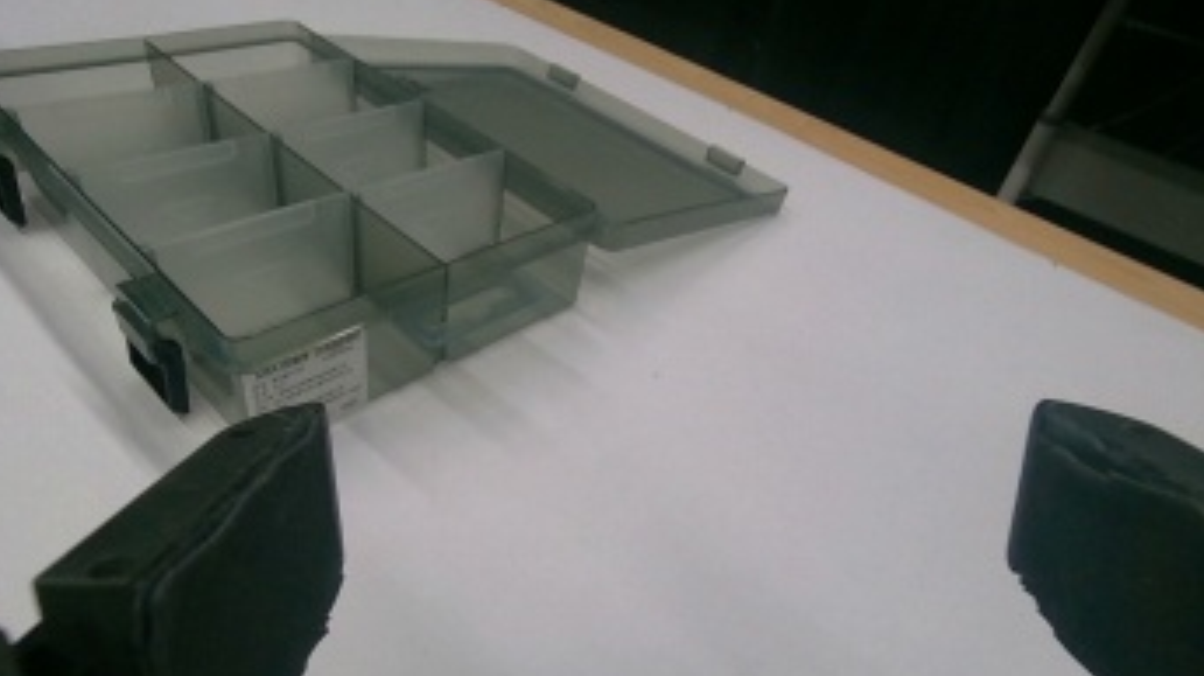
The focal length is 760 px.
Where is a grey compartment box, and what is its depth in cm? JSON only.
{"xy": [341, 197], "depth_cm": 23.6}
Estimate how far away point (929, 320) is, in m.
0.319
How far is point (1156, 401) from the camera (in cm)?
30.1
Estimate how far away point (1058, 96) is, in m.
1.390
